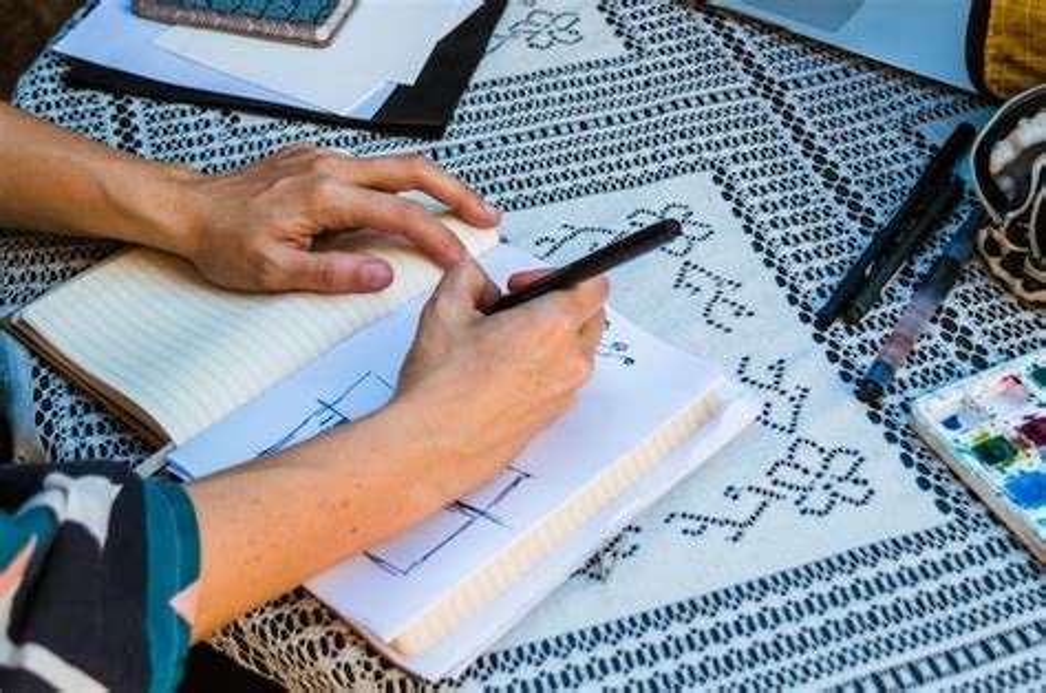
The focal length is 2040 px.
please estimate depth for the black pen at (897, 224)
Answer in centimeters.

107.2

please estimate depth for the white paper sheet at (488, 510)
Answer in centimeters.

92.5

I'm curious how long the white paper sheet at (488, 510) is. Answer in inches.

10.6

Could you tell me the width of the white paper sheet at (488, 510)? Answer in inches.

6.2

